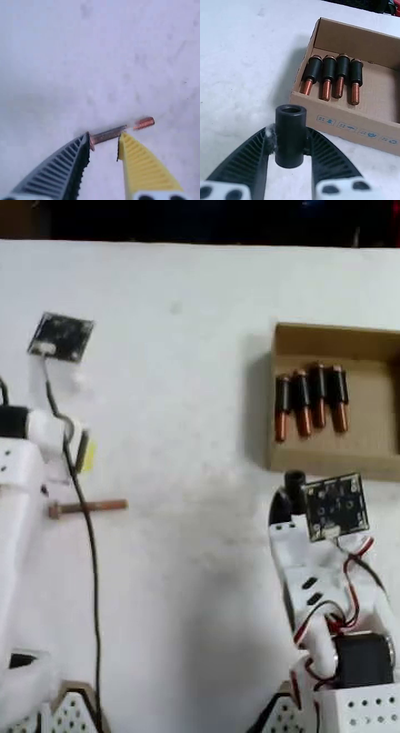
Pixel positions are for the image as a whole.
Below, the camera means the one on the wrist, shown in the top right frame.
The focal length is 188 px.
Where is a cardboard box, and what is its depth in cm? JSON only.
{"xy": [394, 137], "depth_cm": 17.6}
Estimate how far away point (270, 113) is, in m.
0.21
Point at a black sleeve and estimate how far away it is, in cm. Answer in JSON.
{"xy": [291, 135], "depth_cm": 11.8}
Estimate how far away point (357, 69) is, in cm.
24.1
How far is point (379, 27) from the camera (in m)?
0.33
